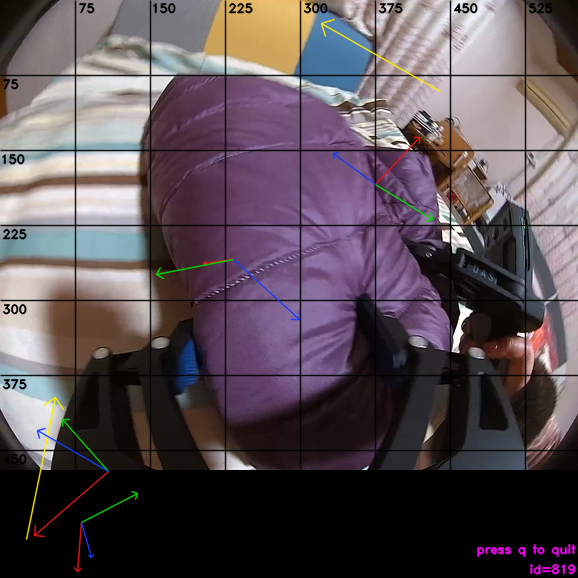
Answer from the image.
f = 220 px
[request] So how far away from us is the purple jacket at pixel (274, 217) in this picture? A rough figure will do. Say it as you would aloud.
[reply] ten centimetres
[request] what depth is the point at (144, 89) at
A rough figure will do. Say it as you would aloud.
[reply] twenty-seven centimetres
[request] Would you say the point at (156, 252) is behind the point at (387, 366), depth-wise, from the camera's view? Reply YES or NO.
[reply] YES
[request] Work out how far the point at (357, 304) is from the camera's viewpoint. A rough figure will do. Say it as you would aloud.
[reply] ten centimetres
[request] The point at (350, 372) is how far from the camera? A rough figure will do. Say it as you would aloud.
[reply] eight centimetres
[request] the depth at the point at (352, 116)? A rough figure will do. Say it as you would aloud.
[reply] seventy-eight centimetres
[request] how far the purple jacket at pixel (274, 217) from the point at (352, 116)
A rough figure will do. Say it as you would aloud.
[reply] eighty-nine centimetres
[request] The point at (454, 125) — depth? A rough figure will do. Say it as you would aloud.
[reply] one hundred forty-seven centimetres
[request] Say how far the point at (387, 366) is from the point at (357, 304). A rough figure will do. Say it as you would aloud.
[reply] four centimetres
